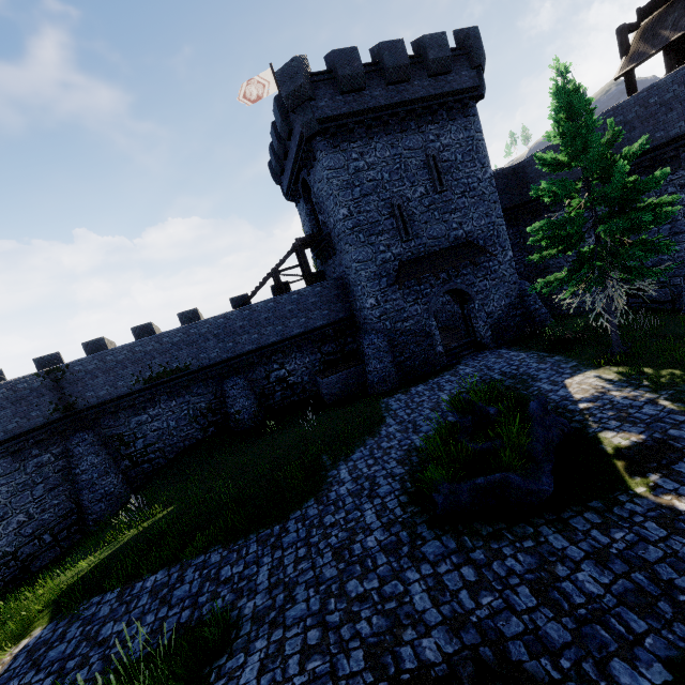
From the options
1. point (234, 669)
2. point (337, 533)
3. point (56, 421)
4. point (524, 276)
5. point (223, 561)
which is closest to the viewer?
point (234, 669)

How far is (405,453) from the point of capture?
1134 centimetres

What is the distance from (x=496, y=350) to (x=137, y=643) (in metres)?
19.0

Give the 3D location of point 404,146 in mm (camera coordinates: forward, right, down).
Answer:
(18672, 3355, -10707)

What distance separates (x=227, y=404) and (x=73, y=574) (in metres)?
9.98

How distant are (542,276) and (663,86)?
1162 cm

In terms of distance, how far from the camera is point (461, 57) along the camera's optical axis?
18.6m

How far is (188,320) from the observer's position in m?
23.4

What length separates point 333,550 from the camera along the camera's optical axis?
7691 mm

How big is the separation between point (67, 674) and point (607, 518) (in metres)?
11.2

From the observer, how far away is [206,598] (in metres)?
7.82

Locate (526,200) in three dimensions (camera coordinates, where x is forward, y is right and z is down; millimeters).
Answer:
(23094, 12377, -9562)

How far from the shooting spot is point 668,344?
1338 centimetres

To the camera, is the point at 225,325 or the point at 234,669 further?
the point at 225,325

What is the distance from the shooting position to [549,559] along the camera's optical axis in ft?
19.6

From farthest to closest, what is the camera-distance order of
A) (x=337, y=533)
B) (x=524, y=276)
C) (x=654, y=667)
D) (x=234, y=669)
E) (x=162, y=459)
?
(x=524, y=276) > (x=162, y=459) > (x=337, y=533) > (x=234, y=669) > (x=654, y=667)

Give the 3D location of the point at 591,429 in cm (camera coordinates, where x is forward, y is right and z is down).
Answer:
(945, 686, 241)

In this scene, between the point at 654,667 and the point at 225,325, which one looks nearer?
the point at 654,667

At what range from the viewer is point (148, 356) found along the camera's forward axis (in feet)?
62.4

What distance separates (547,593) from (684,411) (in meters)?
6.92

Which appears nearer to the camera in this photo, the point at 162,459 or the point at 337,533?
the point at 337,533

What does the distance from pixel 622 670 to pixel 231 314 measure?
1946 centimetres

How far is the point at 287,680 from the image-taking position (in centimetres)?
466
